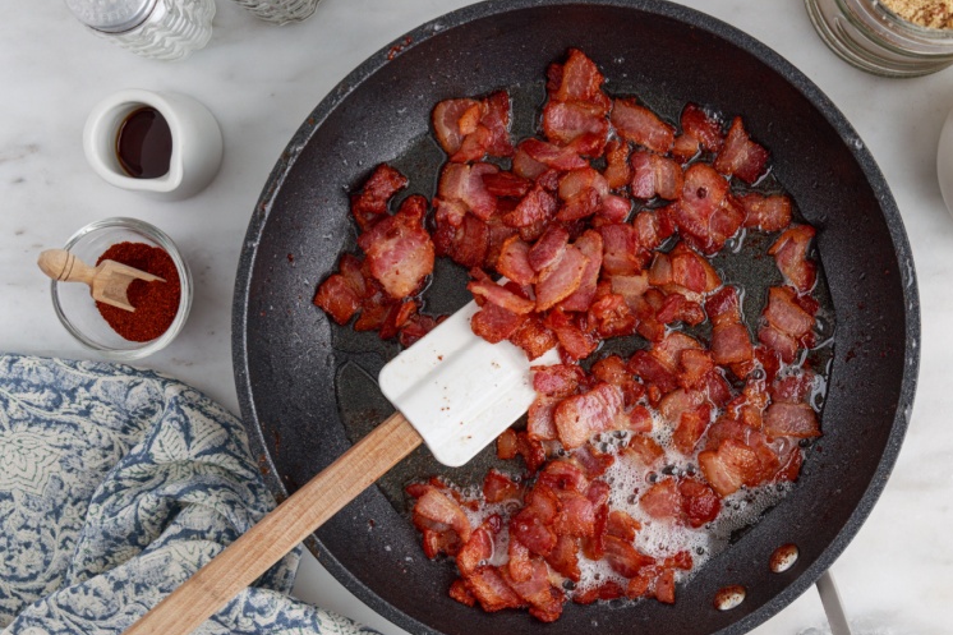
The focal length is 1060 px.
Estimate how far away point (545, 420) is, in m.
0.517
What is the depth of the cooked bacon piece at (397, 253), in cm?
51.1
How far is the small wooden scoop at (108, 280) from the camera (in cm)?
48.4
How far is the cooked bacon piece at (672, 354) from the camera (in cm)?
52.0
